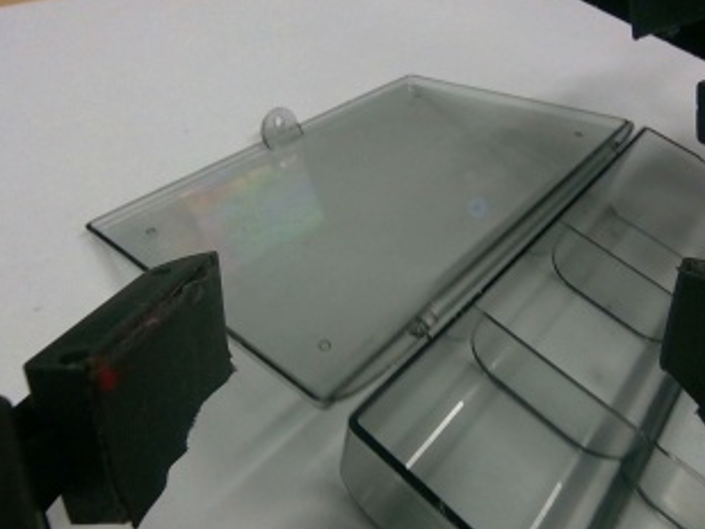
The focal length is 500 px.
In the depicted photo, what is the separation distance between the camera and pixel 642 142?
200 mm

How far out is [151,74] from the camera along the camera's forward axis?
10.14 inches

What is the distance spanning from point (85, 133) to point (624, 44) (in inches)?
14.45

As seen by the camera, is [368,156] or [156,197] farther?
[368,156]

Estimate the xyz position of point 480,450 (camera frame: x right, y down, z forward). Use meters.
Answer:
(0.039, 0.057, 0.149)

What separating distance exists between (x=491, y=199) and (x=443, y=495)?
134mm

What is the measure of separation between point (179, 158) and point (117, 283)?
0.07 metres

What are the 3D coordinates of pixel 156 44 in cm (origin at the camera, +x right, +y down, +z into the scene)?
(-10.4, -11.8, 27.5)

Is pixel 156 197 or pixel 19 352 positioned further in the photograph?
pixel 156 197

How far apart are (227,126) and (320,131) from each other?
0.142 feet

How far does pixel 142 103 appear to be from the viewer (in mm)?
242

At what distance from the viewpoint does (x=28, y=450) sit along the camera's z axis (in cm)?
6.1

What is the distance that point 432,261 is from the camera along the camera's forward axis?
0.20 m

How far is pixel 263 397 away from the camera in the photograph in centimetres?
15.5

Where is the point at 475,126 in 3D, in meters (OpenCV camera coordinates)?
(0.067, -0.075, 0.262)

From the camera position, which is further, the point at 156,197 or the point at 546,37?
the point at 546,37

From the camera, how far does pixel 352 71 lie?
11.10 inches

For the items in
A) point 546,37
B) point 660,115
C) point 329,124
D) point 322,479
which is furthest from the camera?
point 546,37

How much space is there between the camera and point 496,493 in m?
0.14

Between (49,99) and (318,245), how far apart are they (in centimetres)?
14.6

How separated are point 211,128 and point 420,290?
126mm

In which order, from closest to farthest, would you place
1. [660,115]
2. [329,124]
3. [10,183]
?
[10,183], [329,124], [660,115]

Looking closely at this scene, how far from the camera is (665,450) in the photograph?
0.502 ft
